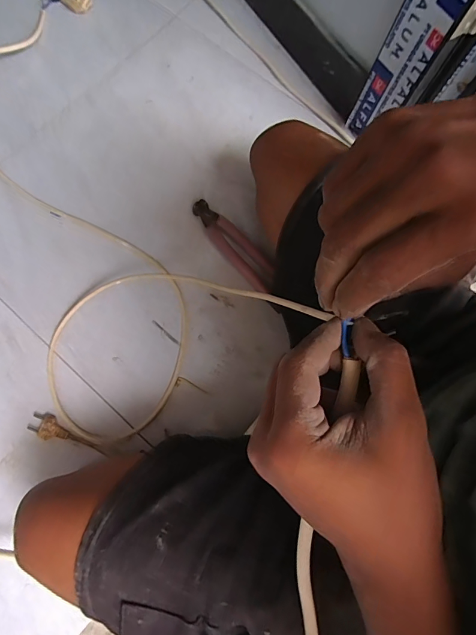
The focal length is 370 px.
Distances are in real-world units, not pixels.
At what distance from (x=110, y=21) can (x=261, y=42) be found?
0.998ft

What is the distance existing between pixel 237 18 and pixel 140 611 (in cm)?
94.4

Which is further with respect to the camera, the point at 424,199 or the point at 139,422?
the point at 139,422

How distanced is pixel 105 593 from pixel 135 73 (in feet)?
2.60

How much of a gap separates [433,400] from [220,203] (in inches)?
17.12

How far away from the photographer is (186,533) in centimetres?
35.6

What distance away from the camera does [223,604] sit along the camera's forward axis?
336 mm

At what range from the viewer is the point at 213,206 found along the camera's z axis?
2.058 ft

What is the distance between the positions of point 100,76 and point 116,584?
2.584ft

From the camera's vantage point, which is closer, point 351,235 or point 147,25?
point 351,235

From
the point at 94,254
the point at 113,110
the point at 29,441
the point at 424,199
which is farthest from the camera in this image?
the point at 113,110

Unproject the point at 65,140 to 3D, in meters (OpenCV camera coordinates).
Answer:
(-0.309, -0.317, 0.637)

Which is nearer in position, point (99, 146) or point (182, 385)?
point (182, 385)

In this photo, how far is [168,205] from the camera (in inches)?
24.91

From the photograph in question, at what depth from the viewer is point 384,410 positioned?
184 millimetres

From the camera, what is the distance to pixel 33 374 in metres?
0.54

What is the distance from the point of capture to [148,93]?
2.181 ft

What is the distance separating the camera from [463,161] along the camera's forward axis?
15.9 centimetres

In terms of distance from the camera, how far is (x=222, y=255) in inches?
23.61

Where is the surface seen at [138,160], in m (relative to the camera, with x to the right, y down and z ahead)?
(-0.176, -0.274, 0.636)

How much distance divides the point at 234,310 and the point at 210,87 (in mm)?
426

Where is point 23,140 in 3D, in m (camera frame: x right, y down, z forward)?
(-0.383, -0.315, 0.630)

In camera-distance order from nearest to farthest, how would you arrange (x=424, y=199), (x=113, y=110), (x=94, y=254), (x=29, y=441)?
(x=424, y=199) < (x=29, y=441) < (x=94, y=254) < (x=113, y=110)
